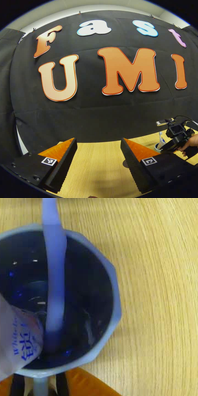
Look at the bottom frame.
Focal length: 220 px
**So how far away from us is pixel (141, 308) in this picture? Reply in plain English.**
From the lens, pixel (141, 308) is about 203 mm away.

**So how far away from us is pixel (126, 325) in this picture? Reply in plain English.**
From the lens, pixel (126, 325) is about 196 mm away.

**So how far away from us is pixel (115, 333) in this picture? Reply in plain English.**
From the lens, pixel (115, 333) is about 193 mm away.

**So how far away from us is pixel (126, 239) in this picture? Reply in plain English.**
From the lens, pixel (126, 239) is about 217 mm away.

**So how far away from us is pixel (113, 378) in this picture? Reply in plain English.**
From the lens, pixel (113, 378) is about 184 mm away.

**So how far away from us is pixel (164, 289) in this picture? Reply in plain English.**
From the lens, pixel (164, 289) is about 213 mm away.

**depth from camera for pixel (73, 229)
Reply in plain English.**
The distance from the camera to pixel (73, 229) comes out to 207 mm.

